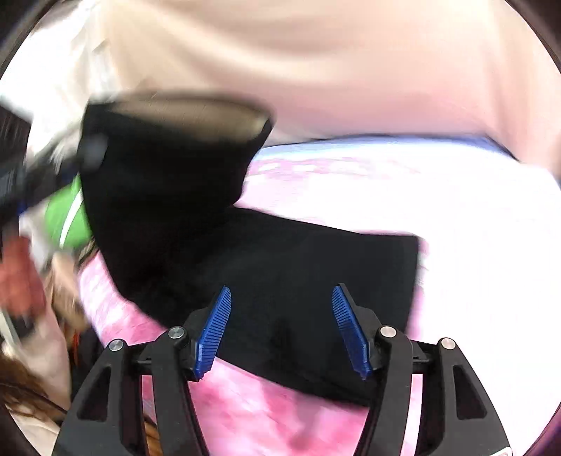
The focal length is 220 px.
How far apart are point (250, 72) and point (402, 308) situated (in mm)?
525

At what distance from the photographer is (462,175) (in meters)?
0.273

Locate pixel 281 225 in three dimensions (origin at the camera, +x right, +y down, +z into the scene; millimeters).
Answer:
(1, -15, 302)

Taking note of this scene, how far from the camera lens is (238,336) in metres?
0.193

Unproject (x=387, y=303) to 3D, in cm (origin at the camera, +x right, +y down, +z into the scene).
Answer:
(9.8, 6.2, 17.4)

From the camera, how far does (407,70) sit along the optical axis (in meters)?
0.259

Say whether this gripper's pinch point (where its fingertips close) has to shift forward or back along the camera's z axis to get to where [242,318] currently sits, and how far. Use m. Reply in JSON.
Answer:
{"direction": "forward", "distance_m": 0.078}

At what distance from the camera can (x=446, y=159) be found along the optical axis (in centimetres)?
31.5

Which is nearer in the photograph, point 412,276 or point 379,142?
point 412,276

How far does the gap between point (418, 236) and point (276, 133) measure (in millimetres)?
490

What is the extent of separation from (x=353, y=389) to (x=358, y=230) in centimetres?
18.9

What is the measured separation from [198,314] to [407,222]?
0.261m

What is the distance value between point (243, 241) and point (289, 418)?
224 millimetres

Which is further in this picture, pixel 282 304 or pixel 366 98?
pixel 366 98

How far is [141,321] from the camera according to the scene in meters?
0.245

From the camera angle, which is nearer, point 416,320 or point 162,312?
point 416,320

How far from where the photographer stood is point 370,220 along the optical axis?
0.271 meters

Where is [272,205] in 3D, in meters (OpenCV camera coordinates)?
(-0.014, -0.053, 0.368)

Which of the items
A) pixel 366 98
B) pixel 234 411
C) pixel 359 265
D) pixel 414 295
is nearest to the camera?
pixel 234 411

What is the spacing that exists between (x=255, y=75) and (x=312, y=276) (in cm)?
45.0

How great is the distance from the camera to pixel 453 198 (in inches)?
9.76

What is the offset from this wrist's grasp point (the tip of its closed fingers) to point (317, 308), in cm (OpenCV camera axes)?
(3.4, 3.2, 6.5)

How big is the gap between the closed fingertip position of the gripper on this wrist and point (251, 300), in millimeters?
102

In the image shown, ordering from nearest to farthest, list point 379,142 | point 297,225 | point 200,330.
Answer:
point 200,330 < point 297,225 < point 379,142

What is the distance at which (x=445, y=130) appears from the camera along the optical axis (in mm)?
347

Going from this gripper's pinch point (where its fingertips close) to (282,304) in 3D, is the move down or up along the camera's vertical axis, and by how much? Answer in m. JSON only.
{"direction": "down", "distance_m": 0.032}

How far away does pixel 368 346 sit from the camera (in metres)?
0.068
